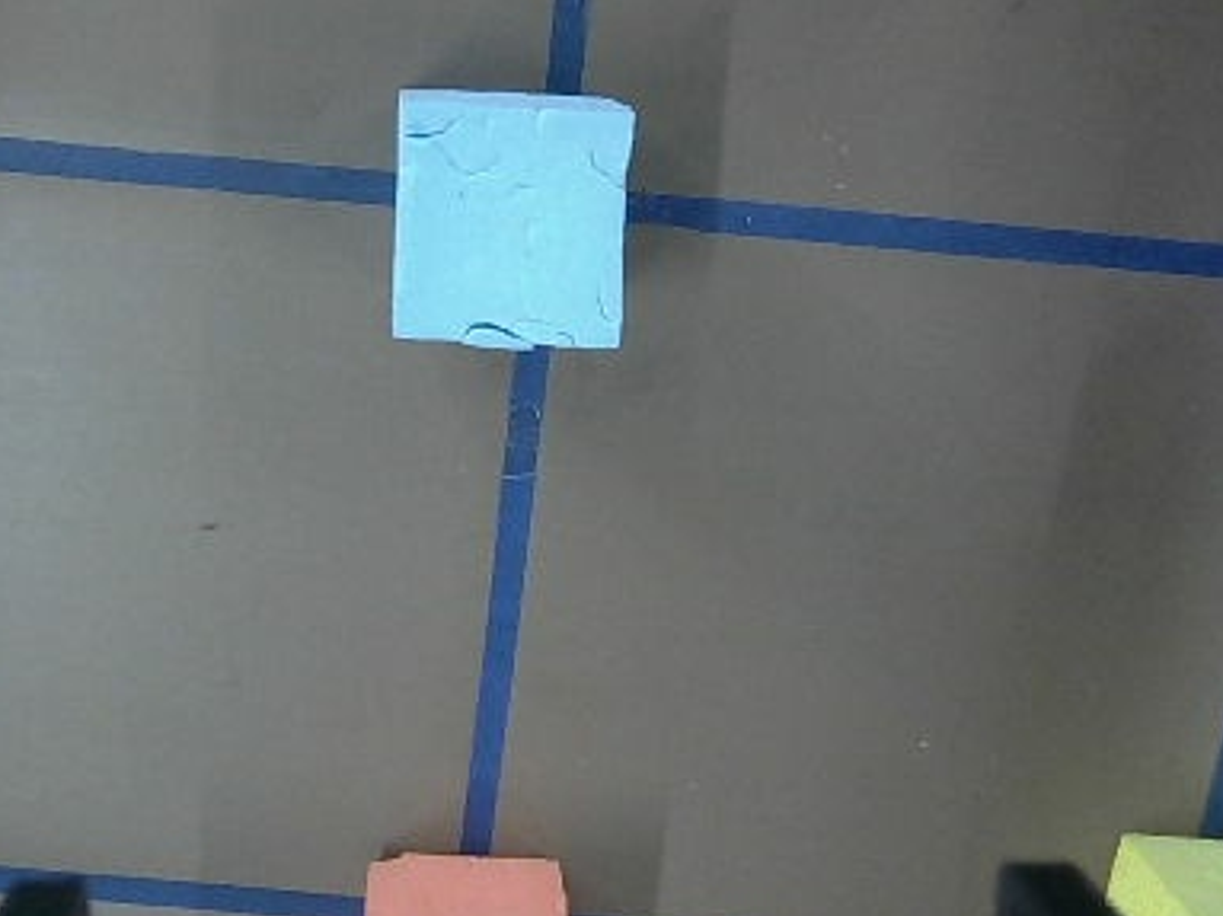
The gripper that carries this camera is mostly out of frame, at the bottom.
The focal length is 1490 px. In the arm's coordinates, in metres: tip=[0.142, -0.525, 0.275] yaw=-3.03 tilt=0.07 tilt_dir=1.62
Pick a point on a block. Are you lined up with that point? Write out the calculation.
Block: at (506, 177)
Where the gripper would land: (470, 385)
Offset right in the picture ≈ 0.007 m
Offset up in the picture ≈ 0.066 m
Picture right, in the arm's axes = (cos(yaw), sin(yaw)) = (cos(-3.03), sin(-3.03)) = (-0.994, -0.111)
Picture up, in the arm's axes = (-sin(yaw), cos(yaw)) = (0.111, -0.994)
Move = offset right × picture right + offset up × picture up = 0.007 × (-0.994, -0.111) + 0.066 × (0.111, -0.994) = (0.000, -0.066) m
Goal = tip + move = (0.142, -0.525) + (0.000, -0.066) = (0.142, -0.591) m
Distance to move = √(0.000² + (-0.066)²) = 0.066 m
Lined up (within 0.02 m)? 0.066 ≥ 0.02, so no
